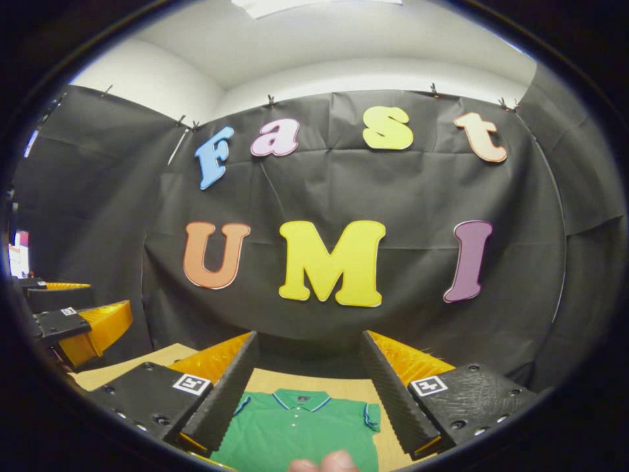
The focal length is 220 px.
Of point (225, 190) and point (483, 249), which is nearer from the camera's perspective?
point (483, 249)

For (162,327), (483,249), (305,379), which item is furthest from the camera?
(162,327)

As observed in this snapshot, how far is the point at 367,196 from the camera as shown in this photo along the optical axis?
69.7 cm

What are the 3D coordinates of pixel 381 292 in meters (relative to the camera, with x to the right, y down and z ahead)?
(0.214, 0.203, 0.622)

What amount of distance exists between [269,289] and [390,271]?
417 mm

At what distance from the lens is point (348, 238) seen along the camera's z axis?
26.63 inches

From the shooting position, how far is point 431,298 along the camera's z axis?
0.580m

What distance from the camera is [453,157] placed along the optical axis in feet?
2.133

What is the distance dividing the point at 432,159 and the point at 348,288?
633 millimetres

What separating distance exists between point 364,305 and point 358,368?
0.289 meters

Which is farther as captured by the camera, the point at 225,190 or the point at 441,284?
the point at 225,190

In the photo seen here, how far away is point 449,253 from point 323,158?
0.607 m

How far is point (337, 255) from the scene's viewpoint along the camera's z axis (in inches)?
26.57

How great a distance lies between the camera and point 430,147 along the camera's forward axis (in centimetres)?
68.6

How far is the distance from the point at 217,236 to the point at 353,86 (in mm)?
1159

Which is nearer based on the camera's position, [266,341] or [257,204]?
[266,341]

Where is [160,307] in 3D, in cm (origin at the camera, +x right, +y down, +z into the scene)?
(-74.6, 38.5, 76.0)

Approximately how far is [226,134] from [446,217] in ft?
3.754

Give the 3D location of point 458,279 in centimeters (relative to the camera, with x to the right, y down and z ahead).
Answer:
(47.8, 15.9, 56.0)

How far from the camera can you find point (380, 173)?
710 mm

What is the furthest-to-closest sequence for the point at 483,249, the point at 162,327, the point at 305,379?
the point at 162,327
the point at 305,379
the point at 483,249

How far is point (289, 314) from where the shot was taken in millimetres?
677

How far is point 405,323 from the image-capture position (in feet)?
1.955
